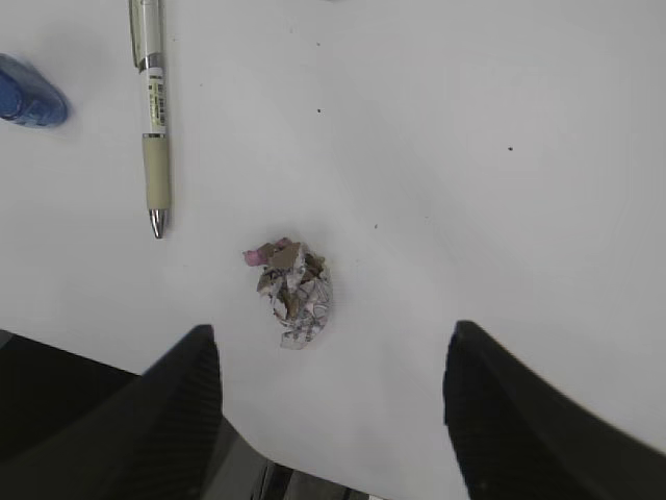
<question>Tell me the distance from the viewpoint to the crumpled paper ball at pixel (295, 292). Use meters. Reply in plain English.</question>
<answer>Along the camera's viewing axis, the crumpled paper ball at pixel (295, 292) is 0.267 m out.</answer>
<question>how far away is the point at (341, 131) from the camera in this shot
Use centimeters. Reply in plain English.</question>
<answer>The point at (341, 131) lies at roughly 27.1 cm from the camera.</answer>
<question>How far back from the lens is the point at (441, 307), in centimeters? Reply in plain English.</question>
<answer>The distance between the lens and the point at (441, 307) is 28.0 cm.</answer>
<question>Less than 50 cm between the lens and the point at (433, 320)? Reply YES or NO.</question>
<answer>YES</answer>
